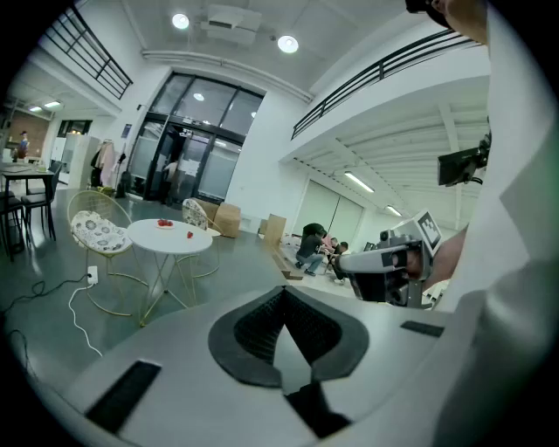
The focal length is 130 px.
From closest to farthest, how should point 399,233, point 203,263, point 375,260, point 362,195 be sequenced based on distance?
point 375,260 → point 399,233 → point 203,263 → point 362,195

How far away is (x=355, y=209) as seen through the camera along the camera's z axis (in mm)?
5631

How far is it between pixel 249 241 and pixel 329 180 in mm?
3635

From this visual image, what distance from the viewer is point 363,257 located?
6.32 inches

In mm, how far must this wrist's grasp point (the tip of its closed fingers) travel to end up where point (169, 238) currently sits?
742

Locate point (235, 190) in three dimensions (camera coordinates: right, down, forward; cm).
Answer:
(-133.2, -92.3, 368.1)

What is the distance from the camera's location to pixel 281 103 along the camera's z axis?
345.5 cm

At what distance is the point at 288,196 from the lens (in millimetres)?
4266

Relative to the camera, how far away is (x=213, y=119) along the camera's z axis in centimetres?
318.9

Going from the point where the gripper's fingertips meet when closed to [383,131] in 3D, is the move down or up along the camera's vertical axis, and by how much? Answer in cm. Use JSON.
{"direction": "up", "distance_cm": 140.2}

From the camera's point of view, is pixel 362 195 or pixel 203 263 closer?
pixel 203 263

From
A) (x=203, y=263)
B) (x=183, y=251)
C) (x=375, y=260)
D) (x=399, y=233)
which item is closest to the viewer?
(x=375, y=260)

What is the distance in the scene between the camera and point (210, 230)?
141.7 cm

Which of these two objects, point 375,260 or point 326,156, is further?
point 326,156

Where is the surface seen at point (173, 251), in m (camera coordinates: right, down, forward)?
(-0.468, 0.129, 0.475)

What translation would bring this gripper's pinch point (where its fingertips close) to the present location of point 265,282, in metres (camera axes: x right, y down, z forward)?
(-0.213, 0.762, 1.582)

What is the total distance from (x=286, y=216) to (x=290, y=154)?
1976 millimetres

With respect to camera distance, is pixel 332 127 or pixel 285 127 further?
pixel 285 127

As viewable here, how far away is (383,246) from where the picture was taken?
0.211 meters

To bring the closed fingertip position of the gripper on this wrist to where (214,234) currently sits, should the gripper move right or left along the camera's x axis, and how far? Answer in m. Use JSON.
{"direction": "left", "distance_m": 0.751}

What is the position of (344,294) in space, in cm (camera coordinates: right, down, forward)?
(135.6, 155.2, 246.5)

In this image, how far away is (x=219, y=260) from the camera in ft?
5.896

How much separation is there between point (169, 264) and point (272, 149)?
3880 millimetres

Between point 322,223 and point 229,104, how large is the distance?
211.20 inches

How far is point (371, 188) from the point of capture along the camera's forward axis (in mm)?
3123

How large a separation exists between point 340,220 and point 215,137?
5.588 m

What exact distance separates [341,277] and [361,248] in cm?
399.1
